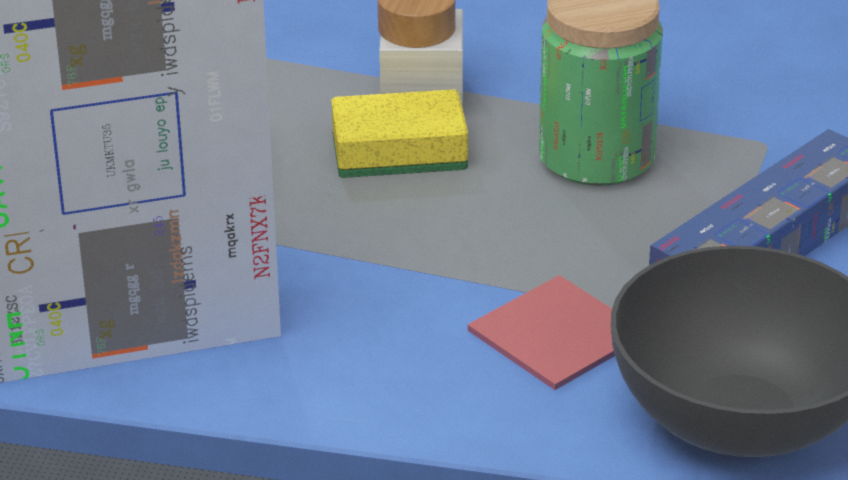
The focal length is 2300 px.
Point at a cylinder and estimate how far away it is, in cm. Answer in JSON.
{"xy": [416, 21], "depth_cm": 153.8}
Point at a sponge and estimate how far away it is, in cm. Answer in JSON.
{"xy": [399, 133], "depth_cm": 151.0}
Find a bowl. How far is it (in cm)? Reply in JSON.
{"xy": [737, 348], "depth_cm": 135.4}
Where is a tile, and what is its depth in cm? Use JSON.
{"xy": [550, 332], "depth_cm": 137.6}
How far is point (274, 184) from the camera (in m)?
1.52
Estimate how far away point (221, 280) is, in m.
1.35
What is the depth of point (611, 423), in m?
1.31
